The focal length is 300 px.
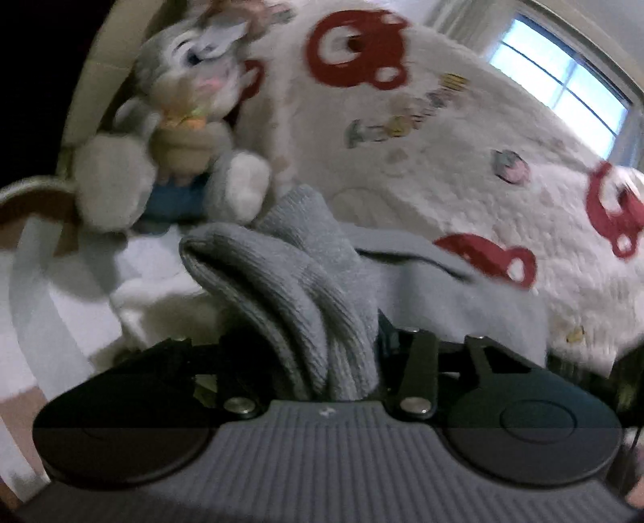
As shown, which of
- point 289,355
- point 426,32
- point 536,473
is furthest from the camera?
point 426,32

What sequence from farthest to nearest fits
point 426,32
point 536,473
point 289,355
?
point 426,32 → point 289,355 → point 536,473

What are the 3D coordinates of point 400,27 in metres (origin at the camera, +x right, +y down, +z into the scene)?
(0.106, -0.350, 0.328)

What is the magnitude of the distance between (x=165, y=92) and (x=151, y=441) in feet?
1.14

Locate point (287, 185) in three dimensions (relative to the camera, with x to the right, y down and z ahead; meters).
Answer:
(-0.055, -0.110, 0.396)

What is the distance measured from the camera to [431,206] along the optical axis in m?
0.39

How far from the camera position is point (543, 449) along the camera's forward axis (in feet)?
0.14

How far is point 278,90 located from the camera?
1.163 ft

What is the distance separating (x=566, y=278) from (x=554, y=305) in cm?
5.4

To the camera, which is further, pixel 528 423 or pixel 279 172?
pixel 279 172

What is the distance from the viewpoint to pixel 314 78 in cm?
34.9

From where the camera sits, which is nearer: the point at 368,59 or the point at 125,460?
the point at 125,460

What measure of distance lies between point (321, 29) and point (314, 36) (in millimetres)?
16

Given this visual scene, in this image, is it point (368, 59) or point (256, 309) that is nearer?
point (256, 309)

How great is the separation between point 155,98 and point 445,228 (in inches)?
16.15

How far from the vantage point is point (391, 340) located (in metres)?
0.11

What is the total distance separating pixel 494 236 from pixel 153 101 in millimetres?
489

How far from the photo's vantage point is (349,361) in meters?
0.10

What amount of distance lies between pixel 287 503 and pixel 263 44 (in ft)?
1.54

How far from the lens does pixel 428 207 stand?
1.283 feet

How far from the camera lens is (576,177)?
14.33 inches

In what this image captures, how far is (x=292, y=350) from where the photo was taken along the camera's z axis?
0.300 feet

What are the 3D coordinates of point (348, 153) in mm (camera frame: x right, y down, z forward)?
(27, -150, 378)
